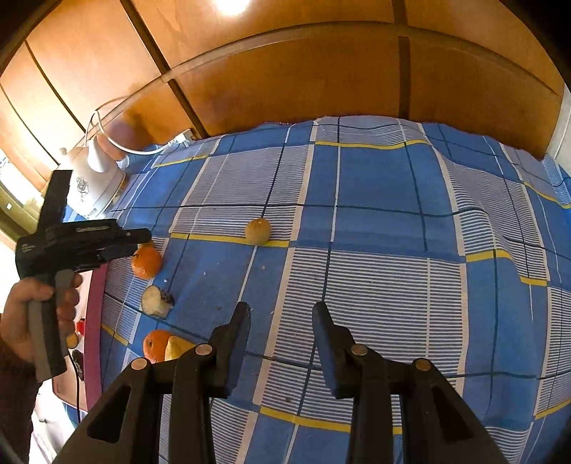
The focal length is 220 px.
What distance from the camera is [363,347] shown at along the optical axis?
0.251 feet

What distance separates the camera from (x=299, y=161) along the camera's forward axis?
26.8 centimetres

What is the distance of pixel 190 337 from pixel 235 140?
1.016ft

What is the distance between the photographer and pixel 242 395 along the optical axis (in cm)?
15.7

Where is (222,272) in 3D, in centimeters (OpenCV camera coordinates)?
(-6.1, 2.4, 22.2)

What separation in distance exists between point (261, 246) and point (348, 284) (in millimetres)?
96

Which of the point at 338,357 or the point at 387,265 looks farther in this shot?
the point at 387,265

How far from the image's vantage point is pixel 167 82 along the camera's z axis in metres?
0.281

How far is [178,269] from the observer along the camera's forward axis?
24.1 centimetres

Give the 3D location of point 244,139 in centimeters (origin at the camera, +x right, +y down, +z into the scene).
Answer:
(-6.0, -18.1, 32.7)

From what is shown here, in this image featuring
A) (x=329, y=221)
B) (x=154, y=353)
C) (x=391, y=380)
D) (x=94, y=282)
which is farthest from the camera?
(x=94, y=282)

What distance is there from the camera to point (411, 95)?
235mm

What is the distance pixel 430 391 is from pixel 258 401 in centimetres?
14.7

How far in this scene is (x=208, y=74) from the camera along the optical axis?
0.269 m

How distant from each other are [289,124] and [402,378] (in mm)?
394

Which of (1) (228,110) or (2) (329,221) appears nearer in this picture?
(2) (329,221)

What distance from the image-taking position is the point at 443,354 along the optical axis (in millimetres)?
128

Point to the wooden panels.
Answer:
(232,5)
